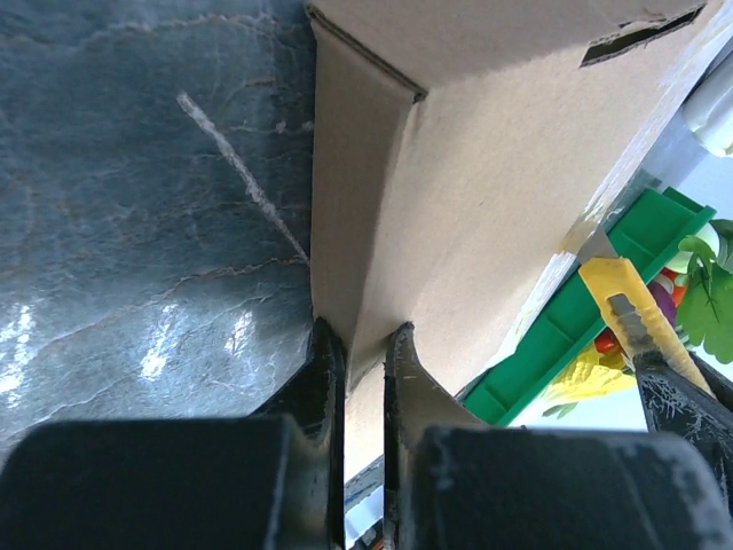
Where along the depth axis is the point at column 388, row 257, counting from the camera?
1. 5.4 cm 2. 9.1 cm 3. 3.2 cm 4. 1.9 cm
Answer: 2
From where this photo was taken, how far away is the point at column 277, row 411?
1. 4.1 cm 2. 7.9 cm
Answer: 2
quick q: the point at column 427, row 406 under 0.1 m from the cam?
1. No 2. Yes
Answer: 2
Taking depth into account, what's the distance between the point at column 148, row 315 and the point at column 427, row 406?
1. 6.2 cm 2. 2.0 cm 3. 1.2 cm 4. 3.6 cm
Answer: 1
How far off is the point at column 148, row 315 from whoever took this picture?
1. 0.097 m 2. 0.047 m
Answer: 1
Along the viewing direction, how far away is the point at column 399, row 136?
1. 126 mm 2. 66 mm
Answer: 2
